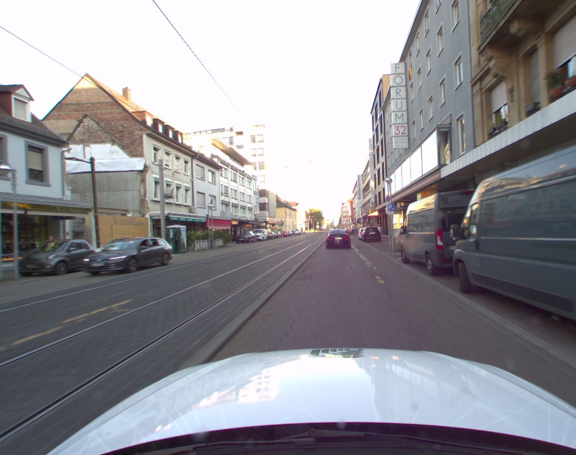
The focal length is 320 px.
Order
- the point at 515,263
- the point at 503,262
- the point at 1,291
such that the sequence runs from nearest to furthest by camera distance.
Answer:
the point at 515,263 → the point at 503,262 → the point at 1,291

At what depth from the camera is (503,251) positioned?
4.89 metres

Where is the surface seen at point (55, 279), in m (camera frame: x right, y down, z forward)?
(-9.14, 2.06, 14.45)

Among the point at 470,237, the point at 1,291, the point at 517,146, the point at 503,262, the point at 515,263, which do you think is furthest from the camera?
the point at 1,291

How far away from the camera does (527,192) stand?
13.7ft

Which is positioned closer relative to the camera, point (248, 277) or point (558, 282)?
point (558, 282)

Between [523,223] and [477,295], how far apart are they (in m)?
2.62

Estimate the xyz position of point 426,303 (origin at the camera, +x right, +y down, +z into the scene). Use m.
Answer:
(2.77, 1.49, 6.09)

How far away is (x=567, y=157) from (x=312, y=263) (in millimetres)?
11169

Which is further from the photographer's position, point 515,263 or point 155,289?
point 155,289

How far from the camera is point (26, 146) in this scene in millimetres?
19579

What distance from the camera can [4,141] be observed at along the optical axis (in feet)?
60.2

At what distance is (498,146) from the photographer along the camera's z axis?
28.8 feet

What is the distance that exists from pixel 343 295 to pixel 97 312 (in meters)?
4.84

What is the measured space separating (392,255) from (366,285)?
8.54m

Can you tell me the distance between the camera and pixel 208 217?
3816 cm

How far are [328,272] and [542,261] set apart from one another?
7.65m

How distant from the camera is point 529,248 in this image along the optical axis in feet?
13.6

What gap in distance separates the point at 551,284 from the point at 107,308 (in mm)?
7761

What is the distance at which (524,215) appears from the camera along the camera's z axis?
4.27m

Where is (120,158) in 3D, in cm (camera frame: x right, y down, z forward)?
(-1408, -589, 3024)

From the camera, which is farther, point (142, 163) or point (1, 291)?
point (142, 163)

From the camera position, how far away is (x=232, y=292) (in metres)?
8.01
